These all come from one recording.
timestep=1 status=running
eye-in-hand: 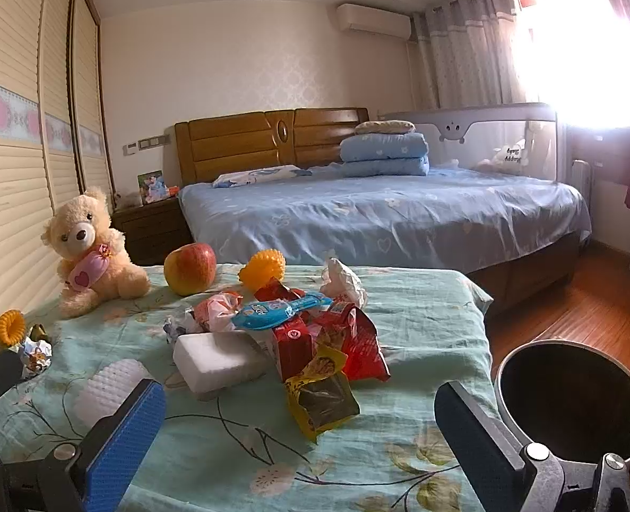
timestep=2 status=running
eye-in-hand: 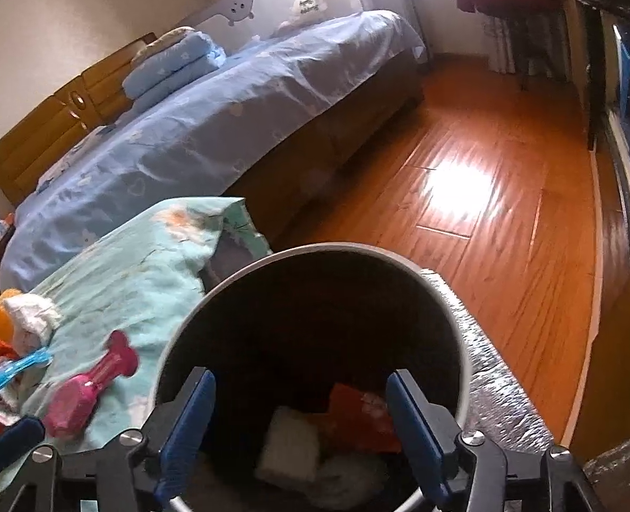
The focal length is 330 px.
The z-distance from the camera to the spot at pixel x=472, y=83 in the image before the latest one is 2.4 m.
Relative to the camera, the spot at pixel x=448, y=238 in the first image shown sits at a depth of 0.8 m.
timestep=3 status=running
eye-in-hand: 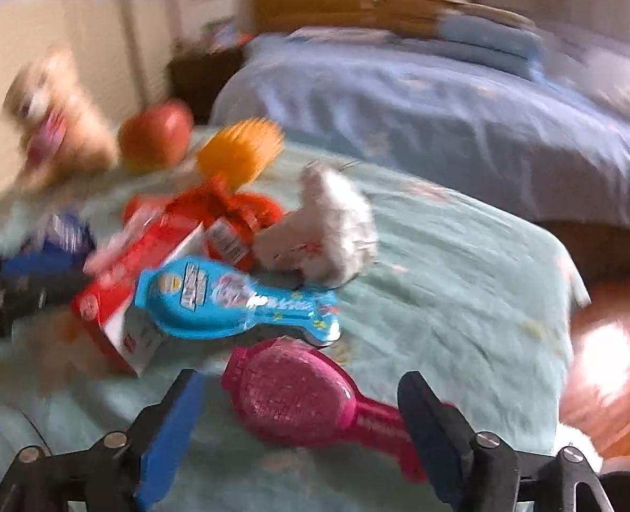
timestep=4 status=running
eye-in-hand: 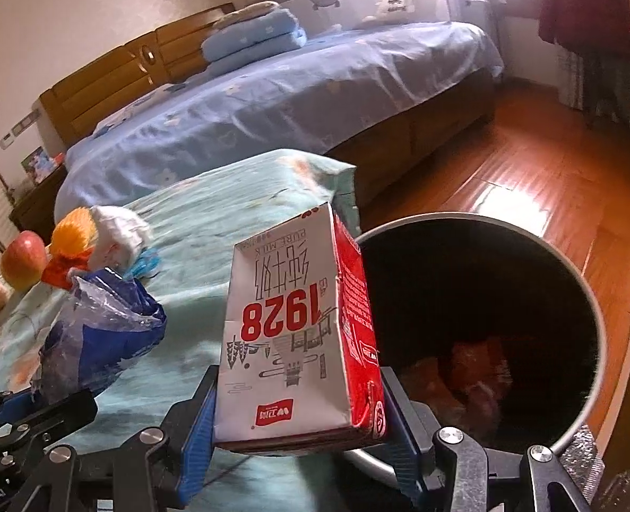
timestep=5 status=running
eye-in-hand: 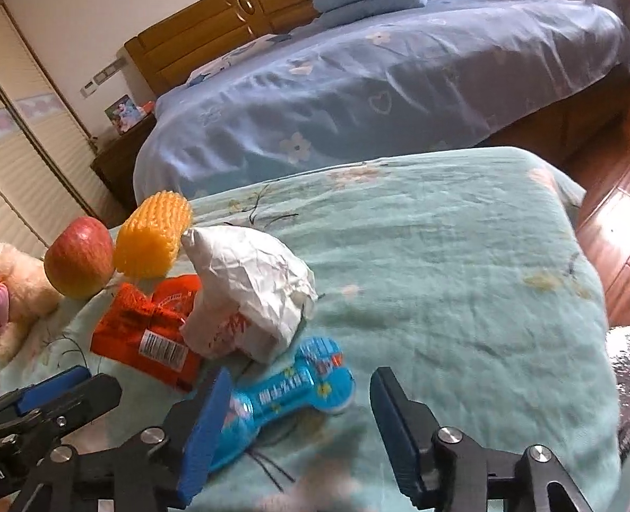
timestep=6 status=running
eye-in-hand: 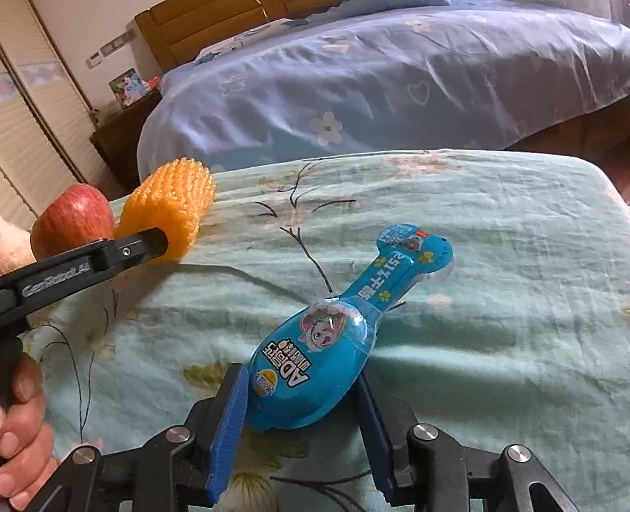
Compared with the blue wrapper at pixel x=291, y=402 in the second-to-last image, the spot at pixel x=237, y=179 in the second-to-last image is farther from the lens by 0.3 m.
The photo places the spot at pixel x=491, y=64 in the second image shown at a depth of 1.5 m.
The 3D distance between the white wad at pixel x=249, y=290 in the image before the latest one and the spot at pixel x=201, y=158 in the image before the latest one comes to 0.3 m.
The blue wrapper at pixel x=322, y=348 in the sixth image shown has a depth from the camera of 0.1 m.
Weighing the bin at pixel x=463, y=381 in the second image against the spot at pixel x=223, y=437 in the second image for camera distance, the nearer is the bin at pixel x=463, y=381 in the second image.
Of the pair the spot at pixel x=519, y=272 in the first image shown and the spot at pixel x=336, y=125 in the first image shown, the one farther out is the spot at pixel x=336, y=125 in the first image shown.
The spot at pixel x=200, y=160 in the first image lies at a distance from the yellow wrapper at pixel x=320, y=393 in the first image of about 2.4 m.
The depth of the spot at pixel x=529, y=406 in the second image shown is 0.3 m.
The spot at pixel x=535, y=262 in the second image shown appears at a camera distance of 0.7 m.
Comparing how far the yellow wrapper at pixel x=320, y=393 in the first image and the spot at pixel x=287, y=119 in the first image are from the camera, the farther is the spot at pixel x=287, y=119 in the first image.
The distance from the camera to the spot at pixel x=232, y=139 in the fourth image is 0.6 m.
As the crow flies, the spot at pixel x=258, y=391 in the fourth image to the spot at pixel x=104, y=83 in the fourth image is 2.6 m.
